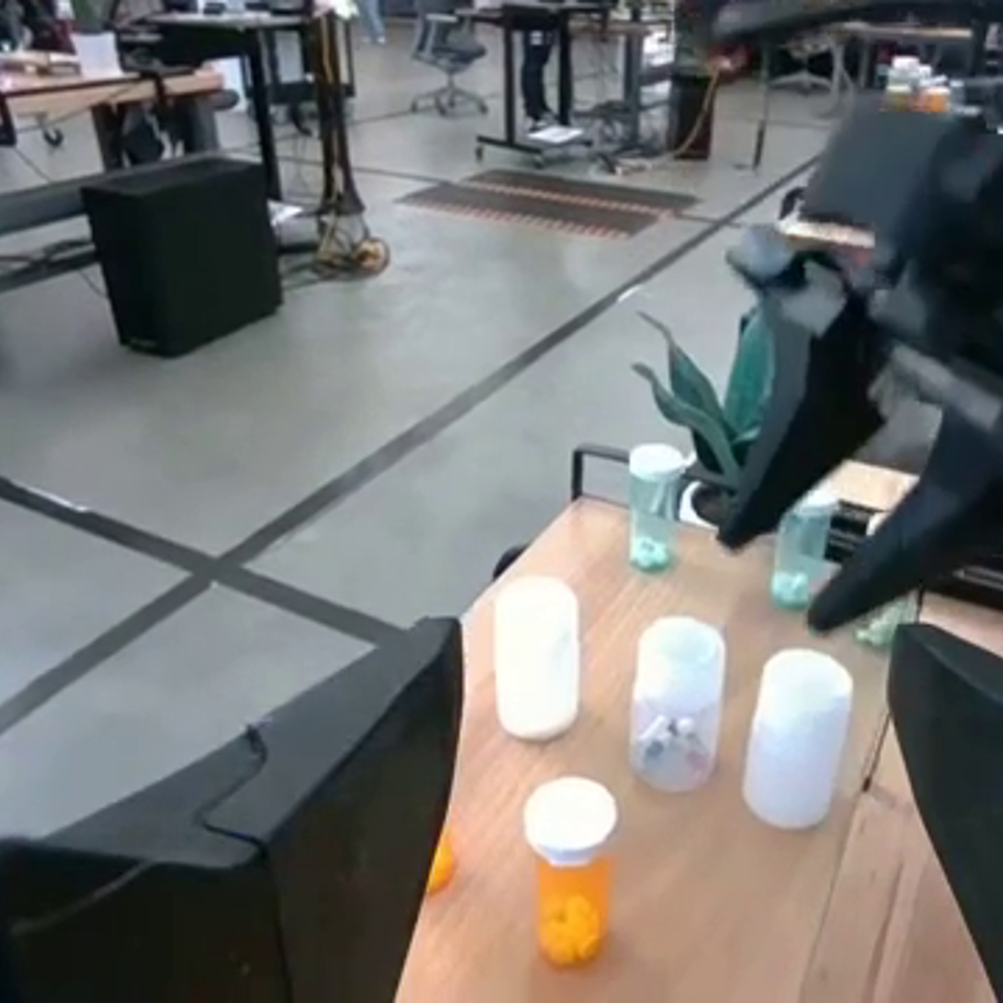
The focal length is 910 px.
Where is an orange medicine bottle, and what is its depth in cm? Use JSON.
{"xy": [572, 812], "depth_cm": 26.2}
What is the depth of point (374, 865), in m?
0.075
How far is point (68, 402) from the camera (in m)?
2.893
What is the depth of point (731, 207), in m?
5.087
